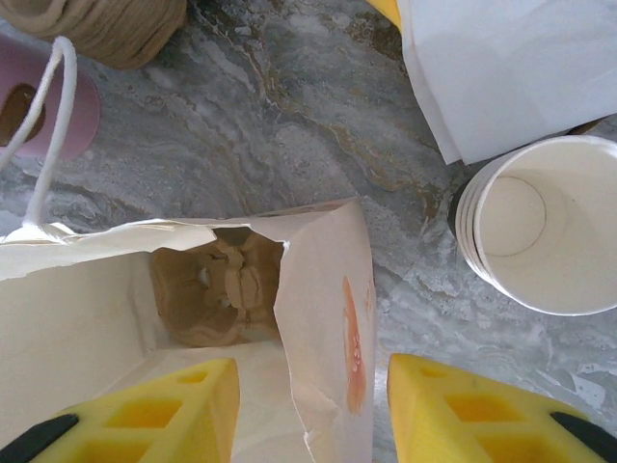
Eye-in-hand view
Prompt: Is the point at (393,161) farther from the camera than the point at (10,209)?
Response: no

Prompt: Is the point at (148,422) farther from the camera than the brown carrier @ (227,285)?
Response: no

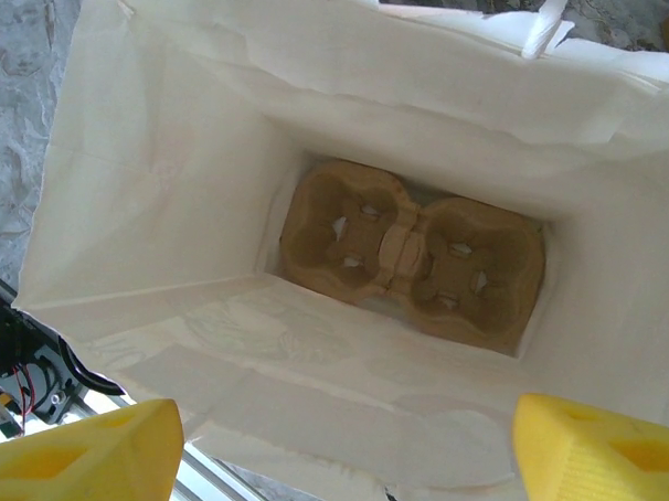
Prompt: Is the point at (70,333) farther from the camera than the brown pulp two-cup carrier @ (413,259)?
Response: no

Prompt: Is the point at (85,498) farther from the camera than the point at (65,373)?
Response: no

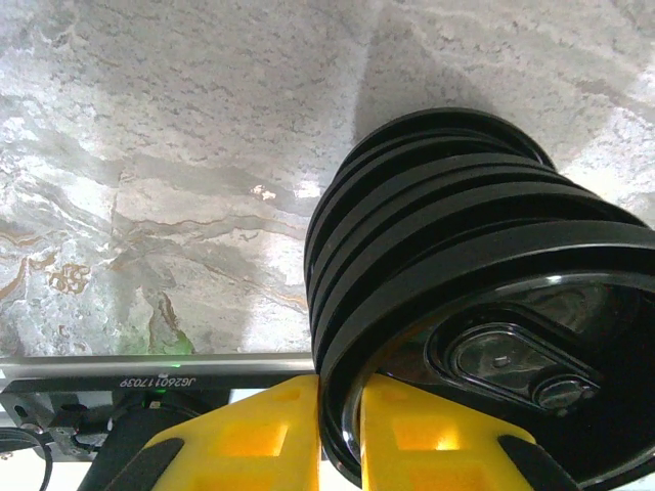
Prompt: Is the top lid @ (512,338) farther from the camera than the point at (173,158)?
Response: no

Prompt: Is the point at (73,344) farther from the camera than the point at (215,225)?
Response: yes

